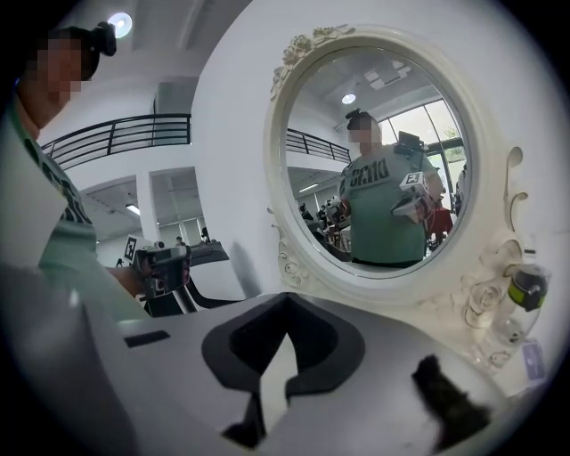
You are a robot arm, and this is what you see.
depth of pixel <297, 104>
[centimeters] Return JSON.
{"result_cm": 31.0}
depth of pixel <305, 257>
[centimeters] Return JSON.
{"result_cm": 38.3}
depth of pixel <198, 289>
[centimeters] Return JSON.
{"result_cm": 57.1}
